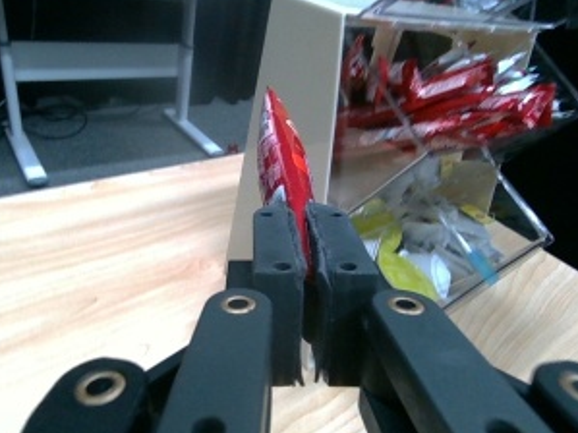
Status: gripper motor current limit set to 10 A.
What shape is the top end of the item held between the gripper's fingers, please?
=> It narrows to a point at the top.
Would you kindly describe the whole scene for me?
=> A black gripper is holding a shiny red packet above a light wood-grain surface. Behind it is a dispenser with clear compartments, the upper one holding many red packets and the lower one holding clear and yellow-green items. In the background there are pale metal legs standing on a grey floor.
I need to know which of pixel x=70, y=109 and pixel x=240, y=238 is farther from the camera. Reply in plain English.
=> Of the pair pixel x=70, y=109 and pixel x=240, y=238, the one farther out is pixel x=70, y=109.
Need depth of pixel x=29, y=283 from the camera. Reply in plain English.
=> The distance from the camera to pixel x=29, y=283 is 13.3 inches.
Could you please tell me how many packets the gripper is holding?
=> One packet.
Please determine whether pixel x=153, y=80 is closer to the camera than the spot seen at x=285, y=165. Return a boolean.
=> False
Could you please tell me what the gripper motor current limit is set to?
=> 10 A.
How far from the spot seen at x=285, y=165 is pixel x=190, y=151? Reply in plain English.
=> The direct distance between pixel x=190, y=151 and the spot seen at x=285, y=165 works out to 73.0 inches.
